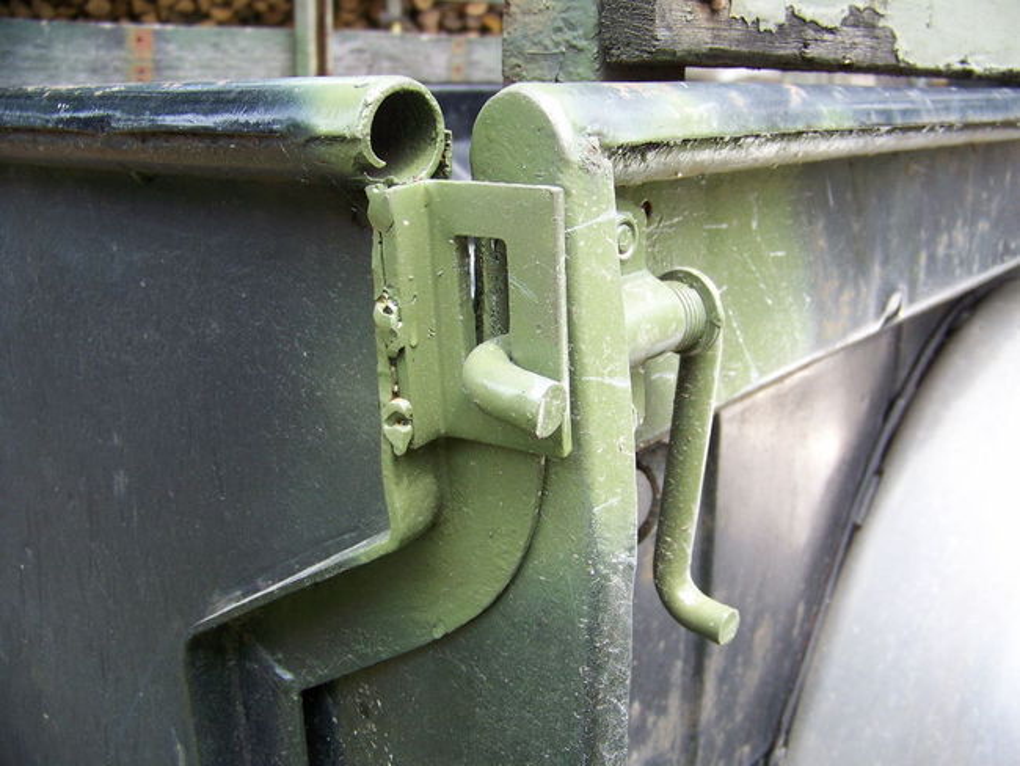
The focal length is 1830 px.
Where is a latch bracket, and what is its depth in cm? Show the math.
Location: (451, 328)
Edge pixels: (451, 181), (488, 441)
Apparent span = √((488 - 451)² + (441 - 181)²) = 263 px
Real span ≈ 8.5 cm
Distance = focal length × real span / apparent span = 1830 × 8.5 / 263 = 59.1 cm
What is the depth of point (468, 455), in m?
0.625
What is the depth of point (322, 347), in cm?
63.8
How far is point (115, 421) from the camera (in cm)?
72.2
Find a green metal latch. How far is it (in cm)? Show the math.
Location: (699, 369)
Edge pixels: (636, 212), (699, 633)
Apparent span = √((699 - 636)² + (633 - 212)²) = 426 px
Real span ≈ 15.5 cm
Distance = focal length × real span / apparent span = 1830 × 15.5 / 426 = 66.6 cm
